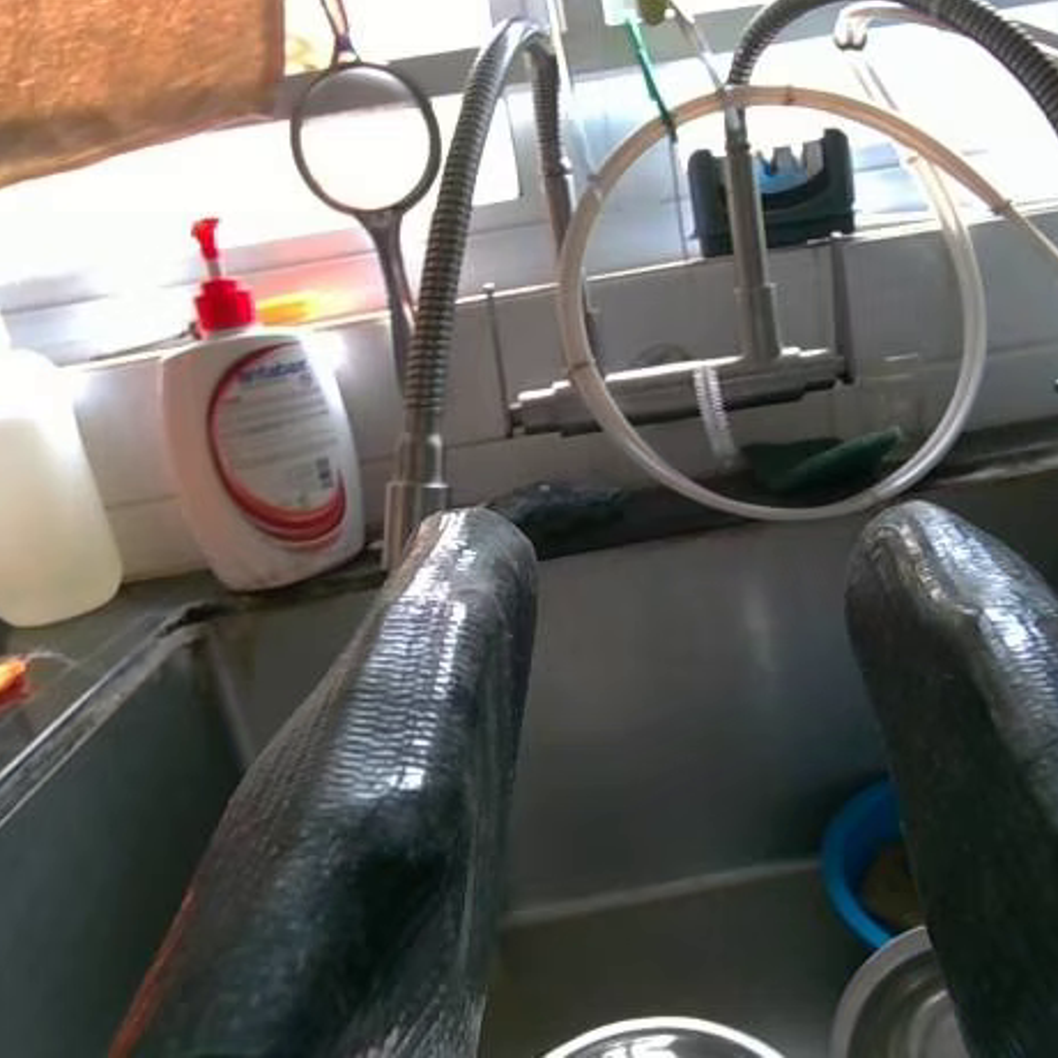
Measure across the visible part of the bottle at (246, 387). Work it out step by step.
Actual size ≈ 18.3 cm
Edges: (207, 219), (292, 579)
Size in pixels = √((292 − 207)² + (579 − 219)²) = 370 px
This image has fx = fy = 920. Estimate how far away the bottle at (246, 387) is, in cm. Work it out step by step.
Depth = focal length × actual size ÷ size in pixels = 920 × 18.3 ÷ 370 = 45.5 cm
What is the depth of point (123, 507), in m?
0.514
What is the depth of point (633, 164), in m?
0.489
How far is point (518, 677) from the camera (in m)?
0.087
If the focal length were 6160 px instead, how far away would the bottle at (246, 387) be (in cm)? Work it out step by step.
Depth = focal length × actual size ÷ size in pixels = 6160 × 18.3 ÷ 370 = 304.7 cm
